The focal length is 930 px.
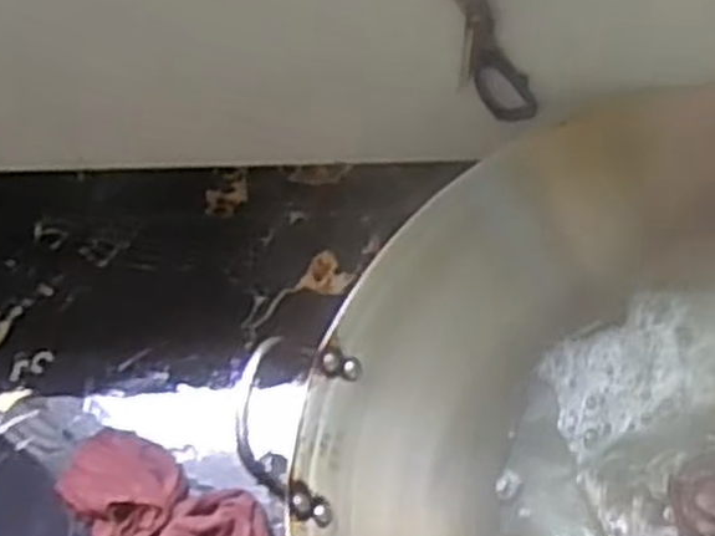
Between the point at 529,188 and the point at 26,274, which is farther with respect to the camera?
the point at 26,274

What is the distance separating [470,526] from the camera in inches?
25.16

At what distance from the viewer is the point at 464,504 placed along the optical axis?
25.41 inches

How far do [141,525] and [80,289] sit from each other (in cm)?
21.7

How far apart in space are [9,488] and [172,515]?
0.137 metres

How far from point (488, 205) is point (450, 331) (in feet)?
0.316

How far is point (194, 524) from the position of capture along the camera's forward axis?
716mm

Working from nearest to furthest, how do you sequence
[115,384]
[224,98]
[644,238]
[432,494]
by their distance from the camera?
[432,494]
[644,238]
[115,384]
[224,98]

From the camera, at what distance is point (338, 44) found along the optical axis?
0.998m

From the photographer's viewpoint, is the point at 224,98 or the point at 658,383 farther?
the point at 224,98

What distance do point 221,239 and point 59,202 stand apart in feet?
0.454

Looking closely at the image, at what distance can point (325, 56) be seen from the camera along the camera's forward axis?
99.2cm

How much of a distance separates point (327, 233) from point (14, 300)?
24.9 centimetres

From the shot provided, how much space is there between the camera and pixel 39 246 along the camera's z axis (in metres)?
0.852

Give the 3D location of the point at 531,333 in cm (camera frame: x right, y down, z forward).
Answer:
(13.2, 5.0, 69.7)

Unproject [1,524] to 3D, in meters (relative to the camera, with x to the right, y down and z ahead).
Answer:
(-0.250, 0.189, 0.769)

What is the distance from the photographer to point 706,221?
2.298 feet

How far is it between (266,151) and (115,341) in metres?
0.264

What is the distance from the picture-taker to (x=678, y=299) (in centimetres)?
70.3

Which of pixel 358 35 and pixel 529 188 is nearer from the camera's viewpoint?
pixel 529 188

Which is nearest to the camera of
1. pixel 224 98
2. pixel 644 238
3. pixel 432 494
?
pixel 432 494

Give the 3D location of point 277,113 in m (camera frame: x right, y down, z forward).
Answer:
(-0.071, -0.154, 0.981)

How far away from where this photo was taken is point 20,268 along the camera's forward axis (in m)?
0.848
